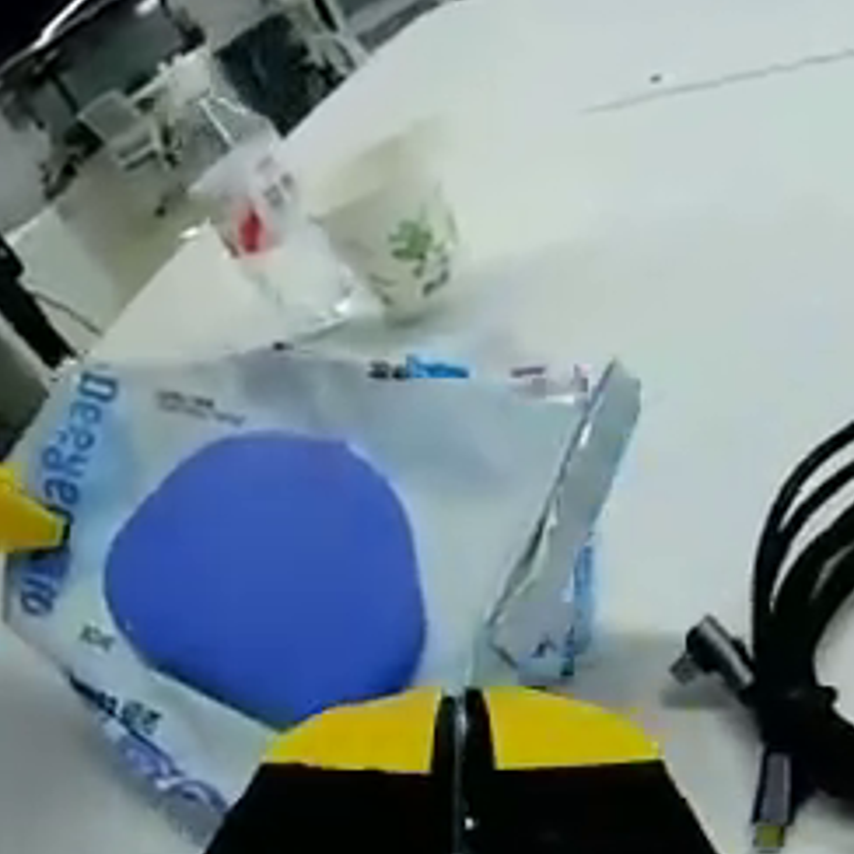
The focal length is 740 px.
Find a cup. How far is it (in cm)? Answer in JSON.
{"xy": [386, 218], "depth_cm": 34.9}
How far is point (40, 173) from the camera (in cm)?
468.6
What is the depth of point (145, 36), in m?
4.617
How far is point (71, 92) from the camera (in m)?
4.645
